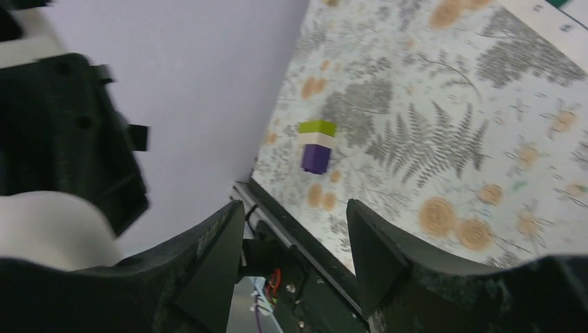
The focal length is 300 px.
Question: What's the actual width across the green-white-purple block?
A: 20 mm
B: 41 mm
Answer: B: 41 mm

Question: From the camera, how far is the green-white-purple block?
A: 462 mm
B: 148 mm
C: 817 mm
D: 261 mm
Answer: A: 462 mm

